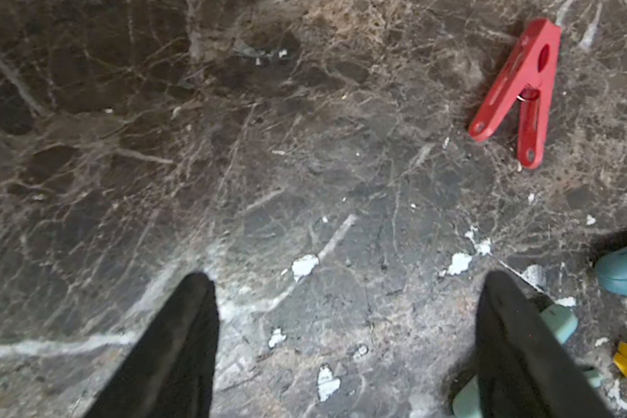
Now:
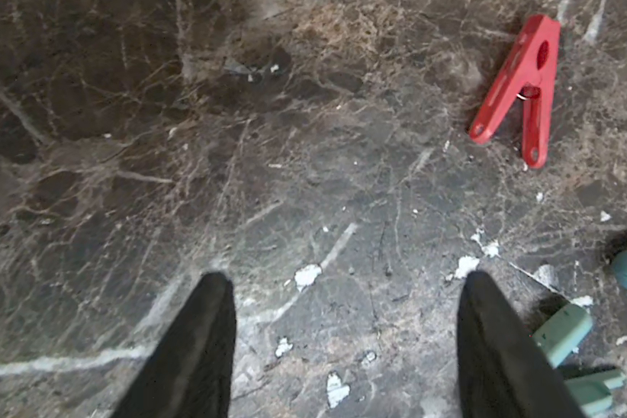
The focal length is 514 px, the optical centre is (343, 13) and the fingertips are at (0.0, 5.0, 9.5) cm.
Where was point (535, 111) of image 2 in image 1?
[533, 113]
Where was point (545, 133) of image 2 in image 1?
[542, 135]
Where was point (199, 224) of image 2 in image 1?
[198, 208]
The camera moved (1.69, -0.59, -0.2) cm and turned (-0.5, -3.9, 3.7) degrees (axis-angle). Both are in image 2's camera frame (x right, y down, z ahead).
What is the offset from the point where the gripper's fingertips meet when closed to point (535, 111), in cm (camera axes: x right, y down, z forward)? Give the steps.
Match in image 1: (533, 113)
Lens distortion: small
With the camera's turn undone = (533, 113) rotated by (0.5, 3.9, -3.7) degrees = (580, 97)
Parallax in x = 580 - 535 = 45 px
Pixels from centre = 580 - 343 = 237 px
Depth = (focal length * move right - pixels from centre * move ahead) / parallax = (514 * 1.69 - 237 * (-0.2)) / 45 = (868.66 - (-47.4)) / 45 = 916.06 / 45 = 20.4 cm
Right of the camera ~ 7.6 cm
Down from the camera ~ 3.7 cm
From the fingertips = (right, down, depth) - fingertips = (7.6, 3.7, 20.4) - (0.0, 5.0, 9.5) = (7.6, -1.3, 10.9) cm
Would closing now pinch that exact spot? no
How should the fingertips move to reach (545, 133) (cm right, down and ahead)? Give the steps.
Match in image 1: (542, 135)
Lens distortion: small
With the camera's turn undone = (542, 135) rotated by (0.5, 3.9, -3.7) degrees = (591, 119)
Parallax in x = 591 - 545 = 46 px
Pixels from centre = 591 - 343 = 248 px
Depth = (focal length * move right - pixels from centre * move ahead) / parallax = (514 * 1.69 - 248 * (-0.2)) / 46 = (868.66 - (-49.6)) / 46 = 918.26 / 46 = 20.0 cm
Right of the camera ~ 7.9 cm
Down from the camera ~ 4.4 cm
From the fingertips = (right, down, depth) - fingertips = (7.9, 4.4, 20.0) - (0.0, 5.0, 9.5) = (7.9, -0.6, 10.5) cm
Would closing now pinch that exact spot? no
